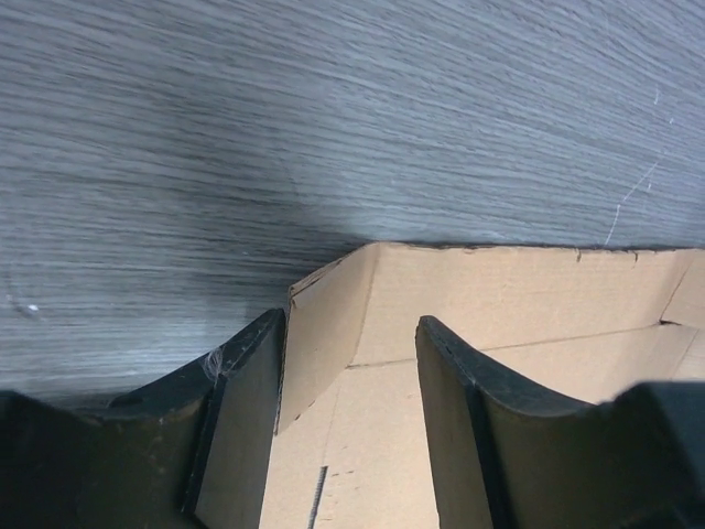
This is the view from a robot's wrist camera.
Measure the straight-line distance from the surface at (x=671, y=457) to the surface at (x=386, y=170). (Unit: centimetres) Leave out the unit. 14
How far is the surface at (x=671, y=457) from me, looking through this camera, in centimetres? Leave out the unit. 3
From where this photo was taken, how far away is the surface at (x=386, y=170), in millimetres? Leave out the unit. 159
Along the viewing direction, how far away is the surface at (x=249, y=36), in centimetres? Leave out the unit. 12
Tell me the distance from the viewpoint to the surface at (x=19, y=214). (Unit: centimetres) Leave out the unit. 12
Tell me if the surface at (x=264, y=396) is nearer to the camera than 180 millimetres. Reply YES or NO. YES
